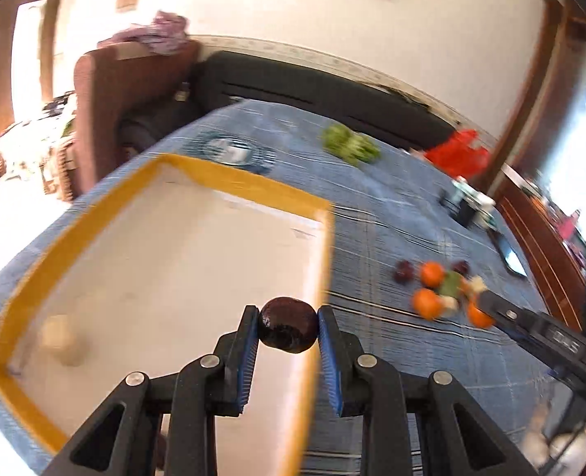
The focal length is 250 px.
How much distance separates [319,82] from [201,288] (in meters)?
1.493

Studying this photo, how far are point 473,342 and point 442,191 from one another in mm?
360

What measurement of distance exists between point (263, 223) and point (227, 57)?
1565 mm

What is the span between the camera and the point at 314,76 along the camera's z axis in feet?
4.258

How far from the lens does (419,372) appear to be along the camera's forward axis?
7.85 inches

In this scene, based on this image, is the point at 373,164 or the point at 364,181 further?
the point at 373,164

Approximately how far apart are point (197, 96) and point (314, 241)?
4.928 feet

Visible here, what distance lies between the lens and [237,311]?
0.202 m

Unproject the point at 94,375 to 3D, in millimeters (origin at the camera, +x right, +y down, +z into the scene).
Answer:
(-144, 98, 119)

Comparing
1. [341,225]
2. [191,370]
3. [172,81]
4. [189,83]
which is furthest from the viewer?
[189,83]

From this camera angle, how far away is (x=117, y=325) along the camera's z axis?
0.155m

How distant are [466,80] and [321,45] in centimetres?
104.2

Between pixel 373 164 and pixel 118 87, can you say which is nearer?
pixel 373 164

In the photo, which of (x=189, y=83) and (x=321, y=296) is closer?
(x=321, y=296)

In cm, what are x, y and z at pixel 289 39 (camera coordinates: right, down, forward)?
(-1.9, -133.1, 129.7)

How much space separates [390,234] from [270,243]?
0.179 metres

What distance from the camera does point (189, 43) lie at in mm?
1194

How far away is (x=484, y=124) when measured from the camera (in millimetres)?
1335

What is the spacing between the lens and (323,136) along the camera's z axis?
21.72 inches

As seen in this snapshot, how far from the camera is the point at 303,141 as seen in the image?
1.663ft

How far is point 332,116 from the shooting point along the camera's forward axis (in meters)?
1.368

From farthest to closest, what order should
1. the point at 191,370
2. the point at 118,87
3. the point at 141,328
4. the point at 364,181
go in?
the point at 118,87 → the point at 364,181 → the point at 141,328 → the point at 191,370

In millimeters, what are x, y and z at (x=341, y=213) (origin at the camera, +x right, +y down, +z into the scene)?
(70, -36, 356)
